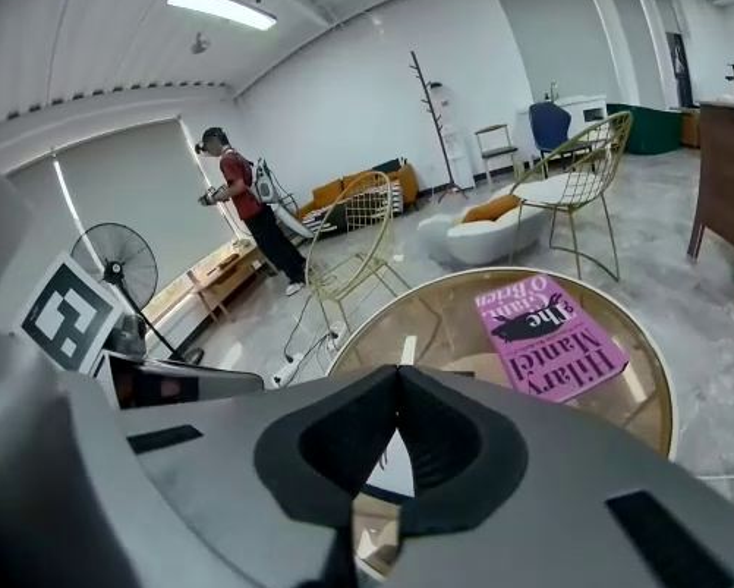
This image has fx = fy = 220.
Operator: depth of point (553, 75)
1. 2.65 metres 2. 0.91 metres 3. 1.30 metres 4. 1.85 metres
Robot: 3
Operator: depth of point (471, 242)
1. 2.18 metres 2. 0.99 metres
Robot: 2
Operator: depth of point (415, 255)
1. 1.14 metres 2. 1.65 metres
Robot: 2
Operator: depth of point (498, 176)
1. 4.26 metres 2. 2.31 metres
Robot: 2
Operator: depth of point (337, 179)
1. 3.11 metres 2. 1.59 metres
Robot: 1
